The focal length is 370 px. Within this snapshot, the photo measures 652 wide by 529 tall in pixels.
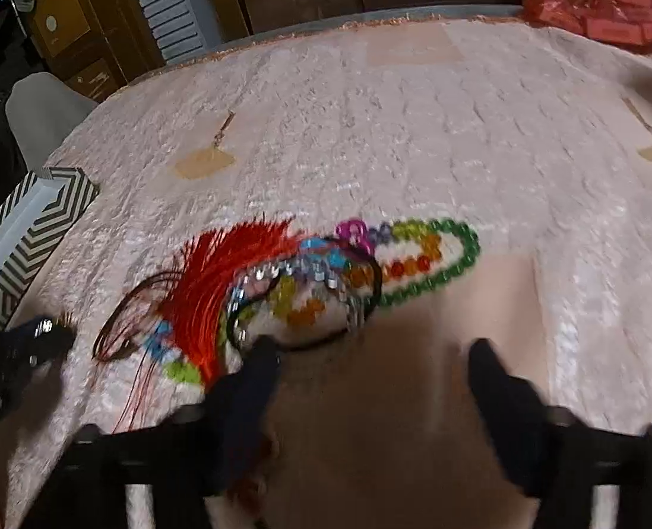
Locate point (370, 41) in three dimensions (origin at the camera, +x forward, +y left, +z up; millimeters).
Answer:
(386, -48, 276)

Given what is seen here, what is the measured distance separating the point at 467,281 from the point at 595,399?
0.080 metres

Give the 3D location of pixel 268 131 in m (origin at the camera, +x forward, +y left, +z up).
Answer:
(0.299, 0.052, 0.114)

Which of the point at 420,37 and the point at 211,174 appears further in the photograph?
the point at 420,37

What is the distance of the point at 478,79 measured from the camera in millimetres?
273

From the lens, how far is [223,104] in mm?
373

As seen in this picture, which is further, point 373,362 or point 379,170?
point 379,170

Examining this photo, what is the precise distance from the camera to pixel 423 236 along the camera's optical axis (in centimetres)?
17.9

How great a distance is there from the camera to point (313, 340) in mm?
164

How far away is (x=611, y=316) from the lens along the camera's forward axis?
124 millimetres

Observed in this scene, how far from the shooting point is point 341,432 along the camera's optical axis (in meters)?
0.135

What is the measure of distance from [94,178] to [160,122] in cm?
11.0

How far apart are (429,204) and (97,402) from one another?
22.8 cm

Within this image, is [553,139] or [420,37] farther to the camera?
[420,37]

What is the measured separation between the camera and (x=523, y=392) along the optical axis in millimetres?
80

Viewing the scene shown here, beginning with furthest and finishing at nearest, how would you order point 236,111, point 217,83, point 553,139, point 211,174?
point 217,83
point 236,111
point 211,174
point 553,139

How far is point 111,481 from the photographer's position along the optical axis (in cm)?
5.9

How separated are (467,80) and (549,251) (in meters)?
0.200

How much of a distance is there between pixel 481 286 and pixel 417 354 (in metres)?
0.044

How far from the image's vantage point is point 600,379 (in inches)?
4.40

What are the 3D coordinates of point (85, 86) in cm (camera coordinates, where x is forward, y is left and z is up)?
(104.6, 95.0, 65.6)

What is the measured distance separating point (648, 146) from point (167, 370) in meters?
0.347

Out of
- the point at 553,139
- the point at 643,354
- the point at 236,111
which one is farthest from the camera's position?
the point at 236,111
